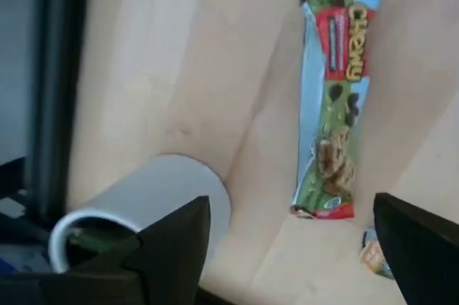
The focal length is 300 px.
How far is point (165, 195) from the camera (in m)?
0.158
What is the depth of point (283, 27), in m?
0.156
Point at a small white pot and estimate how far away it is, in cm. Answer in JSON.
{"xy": [147, 209], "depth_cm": 14.4}
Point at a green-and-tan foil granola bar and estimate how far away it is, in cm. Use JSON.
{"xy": [332, 101], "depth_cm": 14.1}
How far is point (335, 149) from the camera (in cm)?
15.6
